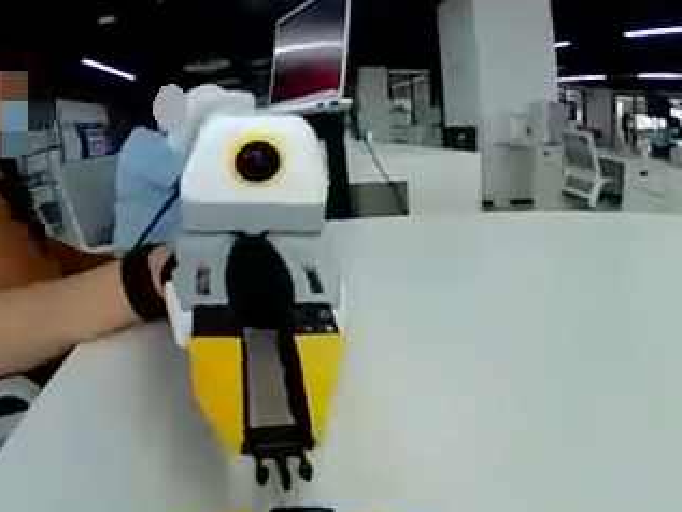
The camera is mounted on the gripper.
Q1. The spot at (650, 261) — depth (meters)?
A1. Maybe 0.465 meters.

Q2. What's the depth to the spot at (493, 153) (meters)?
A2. 4.693 meters or so.

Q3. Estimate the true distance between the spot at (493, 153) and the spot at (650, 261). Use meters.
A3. That's roughly 4.563 meters.

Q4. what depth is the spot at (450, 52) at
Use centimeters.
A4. 503.8 centimeters from the camera.

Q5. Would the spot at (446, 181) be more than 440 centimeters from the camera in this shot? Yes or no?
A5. no

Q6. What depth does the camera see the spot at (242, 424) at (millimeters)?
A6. 156 millimeters from the camera.

